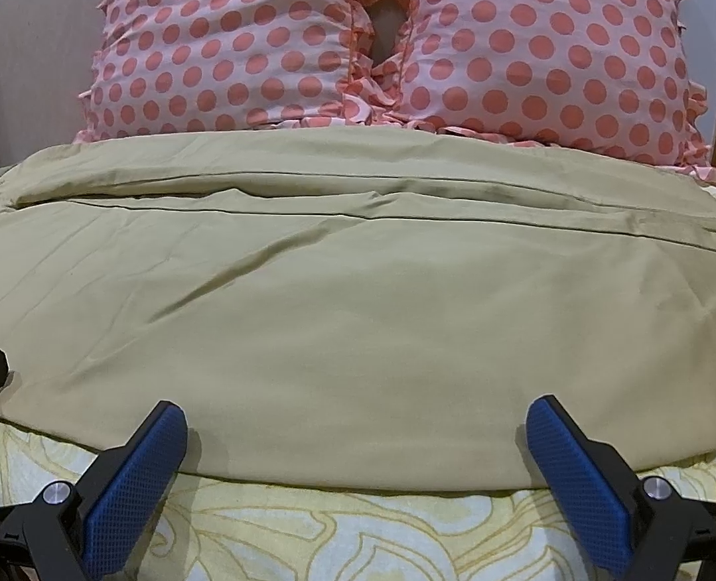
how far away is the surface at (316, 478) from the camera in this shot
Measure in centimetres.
It's about 10.1 centimetres away.
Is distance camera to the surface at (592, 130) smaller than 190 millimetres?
no
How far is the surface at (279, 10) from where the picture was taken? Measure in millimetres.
Its depth is about 415 millimetres.
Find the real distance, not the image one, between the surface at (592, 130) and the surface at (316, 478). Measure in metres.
Looks like 0.449 metres.
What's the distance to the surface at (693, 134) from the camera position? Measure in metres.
About 0.382 metres from the camera.
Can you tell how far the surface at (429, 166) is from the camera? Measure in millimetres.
Looks like 296 millimetres.
